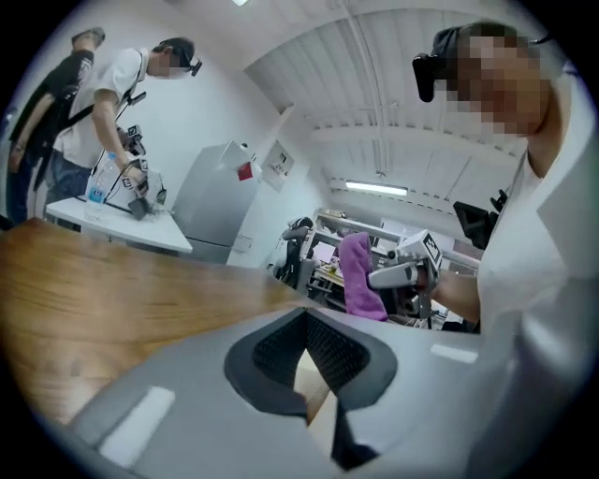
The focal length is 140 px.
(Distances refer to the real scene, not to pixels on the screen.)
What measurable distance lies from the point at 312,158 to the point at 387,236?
2342mm

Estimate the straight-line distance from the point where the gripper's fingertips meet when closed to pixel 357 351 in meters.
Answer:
0.06

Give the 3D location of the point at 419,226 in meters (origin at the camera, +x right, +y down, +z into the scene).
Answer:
(3.061, -0.302, 3.053)

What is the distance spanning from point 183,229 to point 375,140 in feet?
9.79

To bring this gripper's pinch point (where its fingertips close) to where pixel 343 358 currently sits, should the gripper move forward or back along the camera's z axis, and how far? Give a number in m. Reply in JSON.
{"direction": "back", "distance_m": 0.044}

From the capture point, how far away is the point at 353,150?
2483 mm

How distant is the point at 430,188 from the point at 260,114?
3.59m

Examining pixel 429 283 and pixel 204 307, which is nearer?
pixel 429 283

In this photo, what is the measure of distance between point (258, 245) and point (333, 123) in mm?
2510

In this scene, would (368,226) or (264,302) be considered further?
(368,226)

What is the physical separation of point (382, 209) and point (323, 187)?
1.72 metres

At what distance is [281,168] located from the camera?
213.0 cm

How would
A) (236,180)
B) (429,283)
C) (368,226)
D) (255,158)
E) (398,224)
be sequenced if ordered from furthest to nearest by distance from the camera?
(398,224), (368,226), (255,158), (236,180), (429,283)

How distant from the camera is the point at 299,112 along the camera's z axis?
200.2cm

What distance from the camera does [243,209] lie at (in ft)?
4.60

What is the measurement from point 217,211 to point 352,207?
3.64m

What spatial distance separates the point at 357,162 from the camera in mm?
2783

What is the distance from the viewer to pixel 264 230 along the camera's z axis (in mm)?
2270

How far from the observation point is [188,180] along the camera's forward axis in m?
1.17

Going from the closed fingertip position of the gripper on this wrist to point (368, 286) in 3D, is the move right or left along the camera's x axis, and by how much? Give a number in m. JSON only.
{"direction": "right", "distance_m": 0.087}

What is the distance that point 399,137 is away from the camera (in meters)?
1.54

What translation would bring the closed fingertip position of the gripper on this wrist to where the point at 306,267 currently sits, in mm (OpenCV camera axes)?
(35, 243, 1320)

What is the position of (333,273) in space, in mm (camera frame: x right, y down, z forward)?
(523, 591, 2287)

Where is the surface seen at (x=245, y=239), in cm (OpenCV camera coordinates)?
(-83.8, 0.9, 200.1)

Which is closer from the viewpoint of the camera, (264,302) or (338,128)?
(264,302)

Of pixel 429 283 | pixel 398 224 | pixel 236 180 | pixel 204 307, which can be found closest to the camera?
pixel 429 283

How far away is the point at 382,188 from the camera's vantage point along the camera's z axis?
2497 millimetres
